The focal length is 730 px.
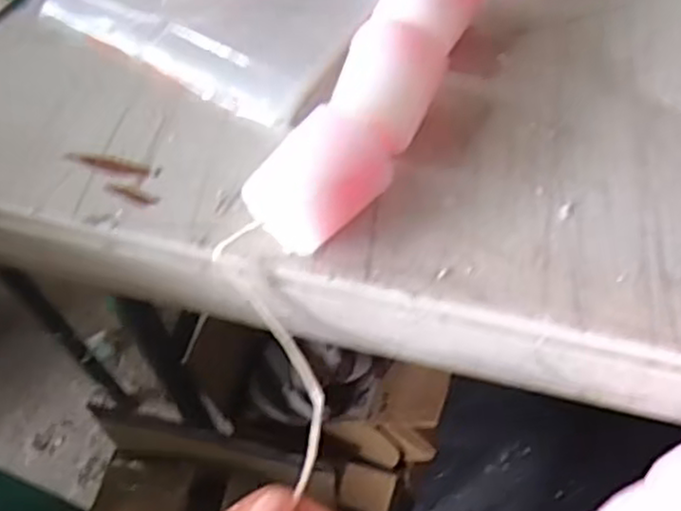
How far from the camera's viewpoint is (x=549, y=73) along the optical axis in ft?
1.030

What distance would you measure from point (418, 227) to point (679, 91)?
132 mm

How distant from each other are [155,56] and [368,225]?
0.401 ft

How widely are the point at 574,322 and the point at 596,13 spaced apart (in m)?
0.157

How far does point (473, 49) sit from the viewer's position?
1.040ft

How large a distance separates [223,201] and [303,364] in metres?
0.070

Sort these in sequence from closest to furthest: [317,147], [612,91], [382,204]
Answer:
[317,147], [382,204], [612,91]

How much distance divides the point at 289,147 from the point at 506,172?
90mm

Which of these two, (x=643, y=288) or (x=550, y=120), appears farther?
(x=550, y=120)

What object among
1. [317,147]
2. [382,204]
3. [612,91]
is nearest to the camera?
[317,147]

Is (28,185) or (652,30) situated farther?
(652,30)

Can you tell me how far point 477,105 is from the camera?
302 mm

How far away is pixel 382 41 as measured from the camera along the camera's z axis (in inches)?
10.74

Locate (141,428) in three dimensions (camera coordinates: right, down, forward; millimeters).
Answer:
(-188, 163, 684)

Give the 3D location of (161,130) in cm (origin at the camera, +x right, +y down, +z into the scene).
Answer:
(-7.3, -5.1, 29.6)

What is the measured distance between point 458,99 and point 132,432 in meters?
0.514

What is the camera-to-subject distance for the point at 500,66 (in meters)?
0.316

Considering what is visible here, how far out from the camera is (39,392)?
3.293 ft

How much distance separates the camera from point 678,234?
0.270 meters

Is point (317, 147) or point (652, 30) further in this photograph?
point (652, 30)

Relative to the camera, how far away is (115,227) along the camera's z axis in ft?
0.916

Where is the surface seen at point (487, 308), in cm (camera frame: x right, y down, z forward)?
(5.2, 1.9, 25.9)

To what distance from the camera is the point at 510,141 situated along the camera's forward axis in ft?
0.960
